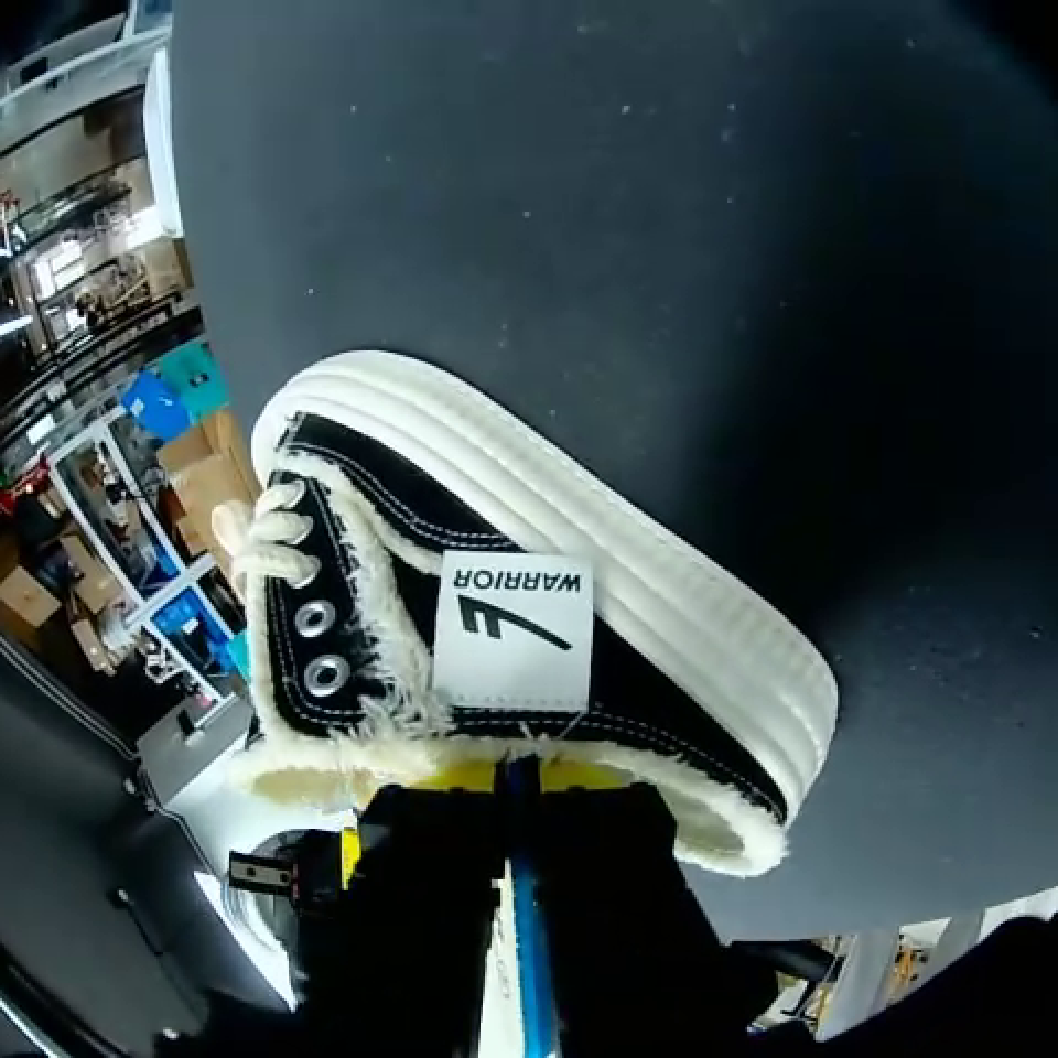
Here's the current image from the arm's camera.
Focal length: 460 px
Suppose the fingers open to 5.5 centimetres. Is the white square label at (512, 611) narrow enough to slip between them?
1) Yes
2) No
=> 1
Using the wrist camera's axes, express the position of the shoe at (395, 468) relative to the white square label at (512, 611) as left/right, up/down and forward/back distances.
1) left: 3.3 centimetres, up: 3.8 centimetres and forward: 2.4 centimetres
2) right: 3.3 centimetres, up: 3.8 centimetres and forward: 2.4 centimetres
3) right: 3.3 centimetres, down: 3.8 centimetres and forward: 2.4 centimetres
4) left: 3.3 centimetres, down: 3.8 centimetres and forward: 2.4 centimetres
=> 1
